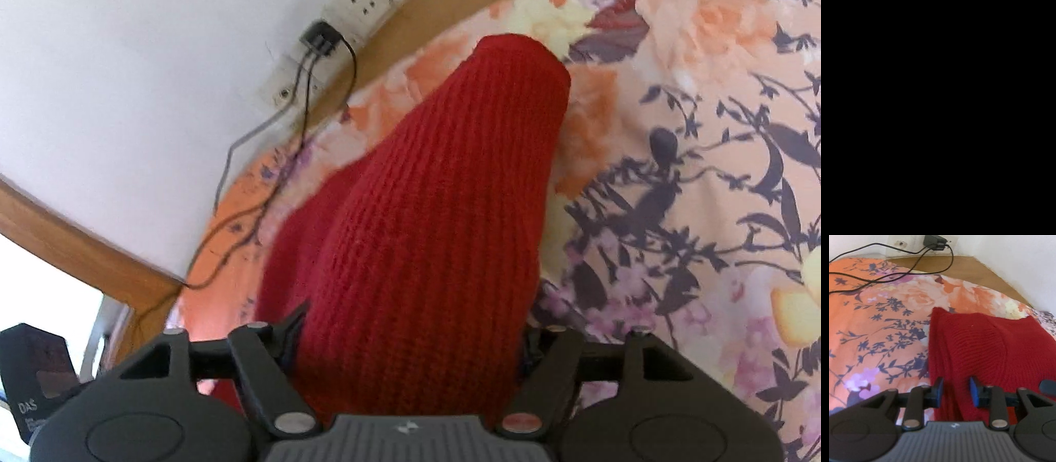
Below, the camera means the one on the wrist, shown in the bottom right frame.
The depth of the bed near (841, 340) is 20 centimetres.
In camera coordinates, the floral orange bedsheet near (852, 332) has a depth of 22 centimetres.
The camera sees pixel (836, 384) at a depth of 16 centimetres.
